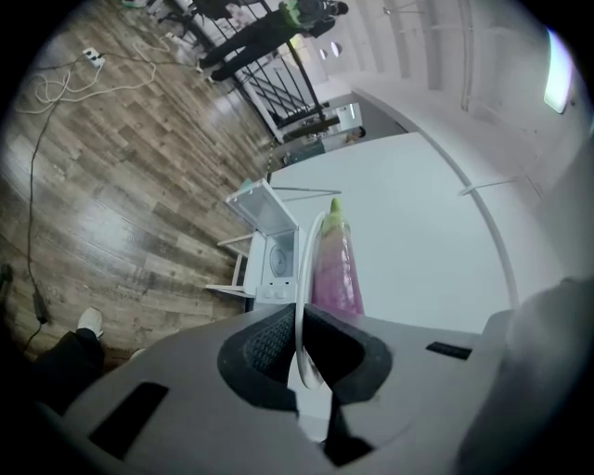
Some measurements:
> is the surface at (392, 244) nearer to camera compared to the point at (333, 270)
No
> Which of these two is further from the camera: the surface at (390, 147), the surface at (387, 198)? Tell me briefly.
That would be the surface at (390, 147).
> please estimate depth for the surface at (261, 150)
Answer in inches. Tell me briefly.
About 70.2 in from the camera.
> What's the spatial distance between the surface at (353, 218) and the surface at (387, 198), in inches? Tell me briefly.
I get 13.0 in.
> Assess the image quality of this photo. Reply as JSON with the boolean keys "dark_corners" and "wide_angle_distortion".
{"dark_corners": true, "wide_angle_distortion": true}
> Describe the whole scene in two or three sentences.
A wide-angle, tilted view from a gripper shows an indoor room with a wood-look floor and a white tabletop. Near the gripper's jaws are a bottle with pink contents and a yellow-green tip, and a small white appliance-like object with its lid open. In the background, a person in dark clothes stands near a black railing, and cables lie on the floor.
